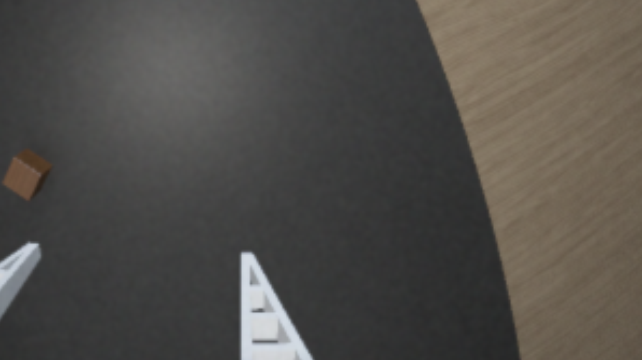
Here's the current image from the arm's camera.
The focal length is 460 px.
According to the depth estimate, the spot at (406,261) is 41.9 centimetres from the camera.
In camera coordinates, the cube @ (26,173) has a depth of 30.3 centimetres.
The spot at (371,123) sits 36.8 centimetres from the camera.
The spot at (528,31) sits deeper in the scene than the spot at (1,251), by 102.6 centimetres.
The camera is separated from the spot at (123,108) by 32.7 centimetres.
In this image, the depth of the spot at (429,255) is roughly 42.1 centimetres.
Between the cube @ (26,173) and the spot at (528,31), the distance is 148.9 centimetres.
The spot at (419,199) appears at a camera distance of 39.9 centimetres.
